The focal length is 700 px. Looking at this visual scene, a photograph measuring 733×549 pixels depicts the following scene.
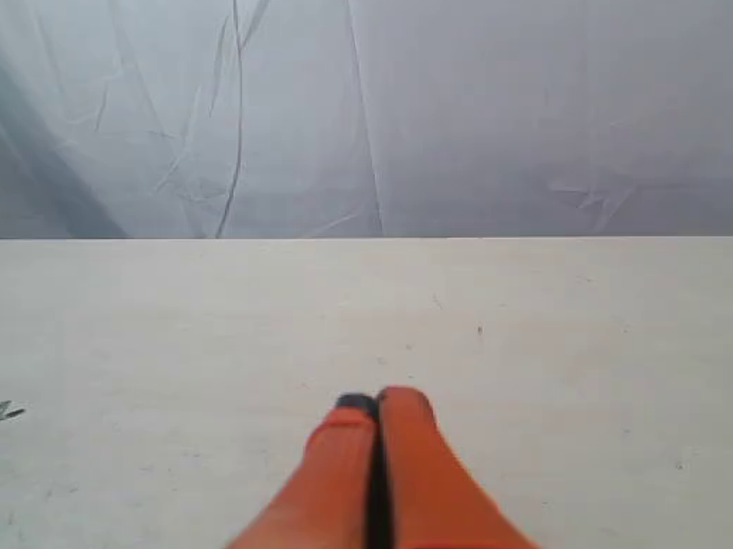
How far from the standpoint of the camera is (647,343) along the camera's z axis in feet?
1.630

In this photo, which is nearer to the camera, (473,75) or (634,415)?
(634,415)

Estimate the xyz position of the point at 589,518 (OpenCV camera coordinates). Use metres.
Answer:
(0.115, 0.126, 0.363)

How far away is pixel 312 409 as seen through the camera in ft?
1.562

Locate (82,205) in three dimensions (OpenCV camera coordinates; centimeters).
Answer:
(-40.6, -9.9, 101.2)

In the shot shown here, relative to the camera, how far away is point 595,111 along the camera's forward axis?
728mm

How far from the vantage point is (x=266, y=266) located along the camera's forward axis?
0.696m

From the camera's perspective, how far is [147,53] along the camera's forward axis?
0.855 metres

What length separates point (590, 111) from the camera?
2.393 ft

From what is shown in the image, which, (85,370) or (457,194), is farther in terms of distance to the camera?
(457,194)

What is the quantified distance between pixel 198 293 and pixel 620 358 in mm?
378

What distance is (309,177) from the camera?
0.872 meters

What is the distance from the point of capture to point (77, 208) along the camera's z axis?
3.343ft

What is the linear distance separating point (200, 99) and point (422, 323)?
1.543 ft

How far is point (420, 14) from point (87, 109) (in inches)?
18.51

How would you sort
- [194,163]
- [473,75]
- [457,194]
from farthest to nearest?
[194,163]
[457,194]
[473,75]

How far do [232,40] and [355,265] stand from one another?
33.2 centimetres

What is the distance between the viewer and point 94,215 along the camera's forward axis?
101.6cm

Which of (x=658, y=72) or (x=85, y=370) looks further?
(x=658, y=72)

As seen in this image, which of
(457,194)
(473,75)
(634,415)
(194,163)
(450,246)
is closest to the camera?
(634,415)

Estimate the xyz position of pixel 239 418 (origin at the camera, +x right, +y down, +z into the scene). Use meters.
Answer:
(-0.086, 0.097, 0.478)

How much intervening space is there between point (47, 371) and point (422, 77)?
0.475m

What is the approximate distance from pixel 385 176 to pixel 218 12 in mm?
267
